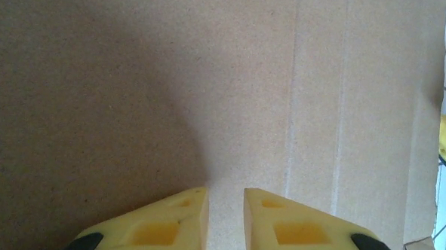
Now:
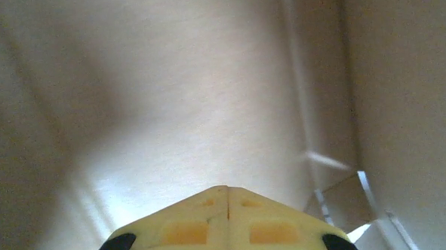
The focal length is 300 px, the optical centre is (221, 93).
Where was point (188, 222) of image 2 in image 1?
moved
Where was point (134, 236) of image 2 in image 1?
on the gripper
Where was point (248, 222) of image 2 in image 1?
on the gripper
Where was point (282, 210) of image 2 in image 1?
on the gripper
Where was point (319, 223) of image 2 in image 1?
on the gripper
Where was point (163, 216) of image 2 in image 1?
on the gripper
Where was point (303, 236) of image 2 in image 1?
on the gripper
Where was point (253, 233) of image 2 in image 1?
on the gripper
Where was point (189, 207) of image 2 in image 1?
on the gripper
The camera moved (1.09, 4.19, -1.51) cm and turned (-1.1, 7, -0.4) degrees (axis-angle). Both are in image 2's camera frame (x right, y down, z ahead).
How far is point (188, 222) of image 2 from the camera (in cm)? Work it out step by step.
In image 1: it moved, so can't triangulate
Estimated depth: about 7.2 cm
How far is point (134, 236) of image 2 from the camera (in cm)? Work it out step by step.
In image 1: it moves with the camera, so can't triangulate
Estimated depth: about 6.4 cm
